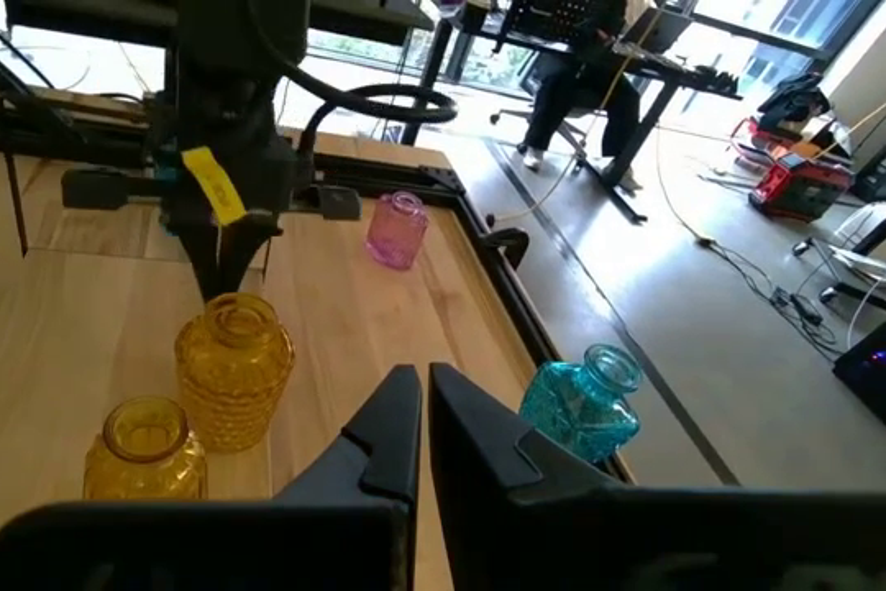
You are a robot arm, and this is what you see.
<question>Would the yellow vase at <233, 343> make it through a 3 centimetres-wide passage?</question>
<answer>No</answer>
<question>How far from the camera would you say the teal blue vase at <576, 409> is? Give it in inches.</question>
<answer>16.5 inches</answer>
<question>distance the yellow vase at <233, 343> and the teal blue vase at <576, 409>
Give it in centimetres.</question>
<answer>27.0 centimetres</answer>
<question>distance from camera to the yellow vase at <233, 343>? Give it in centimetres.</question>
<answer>31.9 centimetres</answer>
